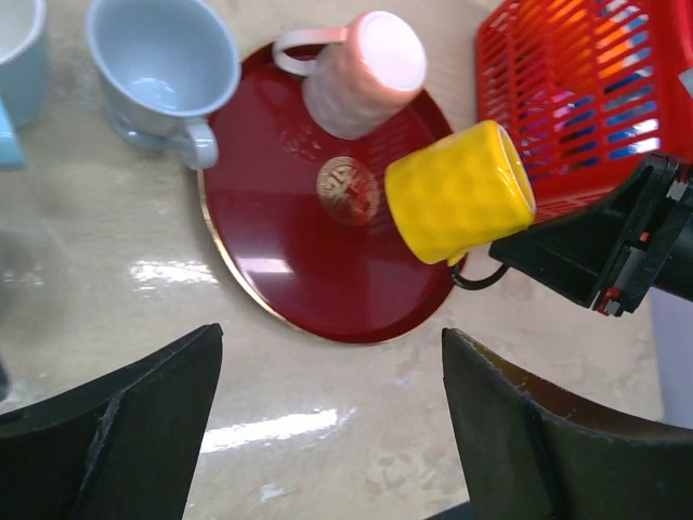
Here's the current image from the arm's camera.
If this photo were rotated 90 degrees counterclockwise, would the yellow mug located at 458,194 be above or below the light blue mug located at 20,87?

Above.

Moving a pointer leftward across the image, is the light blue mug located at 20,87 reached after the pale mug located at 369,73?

Yes.

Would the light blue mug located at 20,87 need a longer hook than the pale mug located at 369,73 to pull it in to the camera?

No.

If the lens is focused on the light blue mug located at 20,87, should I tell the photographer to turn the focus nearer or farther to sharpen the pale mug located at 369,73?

Farther.

